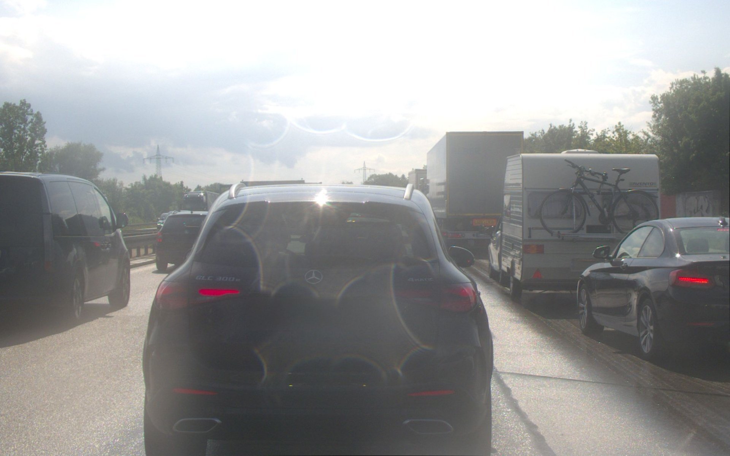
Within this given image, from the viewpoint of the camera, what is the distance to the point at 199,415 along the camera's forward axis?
6215 mm

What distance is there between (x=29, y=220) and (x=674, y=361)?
772cm

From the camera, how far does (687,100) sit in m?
70.1

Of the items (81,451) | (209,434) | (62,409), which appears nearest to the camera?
(209,434)

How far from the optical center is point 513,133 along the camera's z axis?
4276 centimetres

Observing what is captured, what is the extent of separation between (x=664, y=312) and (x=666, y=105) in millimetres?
60560

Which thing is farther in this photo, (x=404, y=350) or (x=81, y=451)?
(x=81, y=451)

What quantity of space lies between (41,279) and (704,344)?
7845mm

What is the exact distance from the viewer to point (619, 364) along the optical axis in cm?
1291

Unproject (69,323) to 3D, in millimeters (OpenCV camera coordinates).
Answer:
(-3565, 1214, 15819)

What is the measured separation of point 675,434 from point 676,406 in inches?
47.7

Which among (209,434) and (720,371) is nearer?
(209,434)

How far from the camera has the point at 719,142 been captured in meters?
64.8

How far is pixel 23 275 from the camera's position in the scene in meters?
15.5

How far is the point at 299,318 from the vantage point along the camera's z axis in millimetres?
6311

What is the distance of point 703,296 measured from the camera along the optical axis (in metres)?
12.3

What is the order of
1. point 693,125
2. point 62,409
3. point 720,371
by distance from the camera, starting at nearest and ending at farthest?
point 62,409 < point 720,371 < point 693,125

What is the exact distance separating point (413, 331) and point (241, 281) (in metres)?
0.88

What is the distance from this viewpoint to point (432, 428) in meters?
6.25

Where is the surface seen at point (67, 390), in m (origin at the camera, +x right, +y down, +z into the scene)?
(-2.50, 1.40, 11.05)

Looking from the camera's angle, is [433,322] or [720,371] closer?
[433,322]

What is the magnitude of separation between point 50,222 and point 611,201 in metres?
8.64

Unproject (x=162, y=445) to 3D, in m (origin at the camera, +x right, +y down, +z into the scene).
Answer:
(-0.96, 1.06, 6.25)
